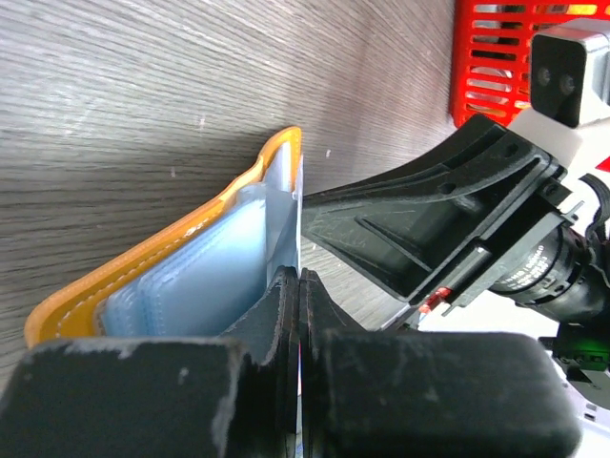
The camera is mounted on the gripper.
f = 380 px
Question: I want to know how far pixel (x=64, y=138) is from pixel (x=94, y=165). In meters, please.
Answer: 0.01 meters

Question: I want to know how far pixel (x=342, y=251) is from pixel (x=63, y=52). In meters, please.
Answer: 0.14 meters

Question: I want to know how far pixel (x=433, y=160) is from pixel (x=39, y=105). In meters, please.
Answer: 0.17 meters

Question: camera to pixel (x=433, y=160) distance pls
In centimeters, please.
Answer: 20 centimeters

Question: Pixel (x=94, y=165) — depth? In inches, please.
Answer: 5 inches

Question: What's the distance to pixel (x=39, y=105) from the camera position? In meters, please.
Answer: 0.10 meters

